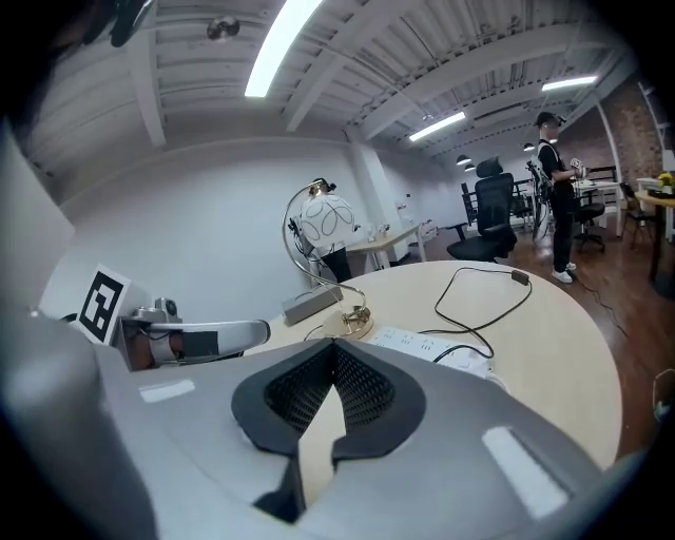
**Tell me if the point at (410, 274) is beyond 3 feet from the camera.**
No

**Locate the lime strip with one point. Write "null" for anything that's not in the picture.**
null

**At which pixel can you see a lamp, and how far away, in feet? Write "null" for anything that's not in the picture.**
(349, 321), 1.4 feet

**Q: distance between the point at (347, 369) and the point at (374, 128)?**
Somewhere around 11.5 feet.

